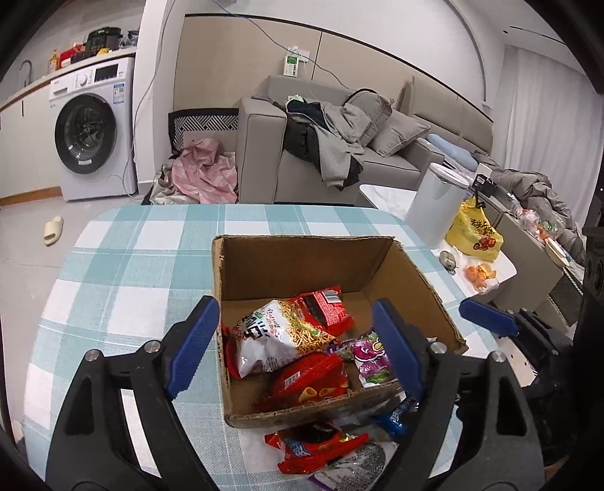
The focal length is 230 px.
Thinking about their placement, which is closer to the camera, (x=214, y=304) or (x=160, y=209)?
(x=214, y=304)

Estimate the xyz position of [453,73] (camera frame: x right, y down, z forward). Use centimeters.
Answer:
(223.9, -233.6, 205.9)

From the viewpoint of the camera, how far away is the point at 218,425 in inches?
7.15

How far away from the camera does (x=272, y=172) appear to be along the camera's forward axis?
132.7 cm

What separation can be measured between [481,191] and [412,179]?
2.257 feet

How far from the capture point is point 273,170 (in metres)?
1.323

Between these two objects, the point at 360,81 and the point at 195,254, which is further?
the point at 360,81

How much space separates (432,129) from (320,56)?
164.7cm

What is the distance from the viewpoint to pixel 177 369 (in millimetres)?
64

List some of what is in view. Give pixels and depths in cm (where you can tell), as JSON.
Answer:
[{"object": "cardboard box", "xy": [302, 261], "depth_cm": 28.4}, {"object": "tabletop", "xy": [125, 272], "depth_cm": 31.0}, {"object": "slipper", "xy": [53, 230]}]

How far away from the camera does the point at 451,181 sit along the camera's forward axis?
1.968 feet

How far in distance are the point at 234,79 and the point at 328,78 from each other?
37.22 inches

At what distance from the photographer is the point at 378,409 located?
0.693 ft

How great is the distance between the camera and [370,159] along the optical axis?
5.232ft

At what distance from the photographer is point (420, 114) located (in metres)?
2.290

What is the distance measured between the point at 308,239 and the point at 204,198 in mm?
1268

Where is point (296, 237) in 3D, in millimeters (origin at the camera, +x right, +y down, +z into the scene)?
(1, -2, 261)
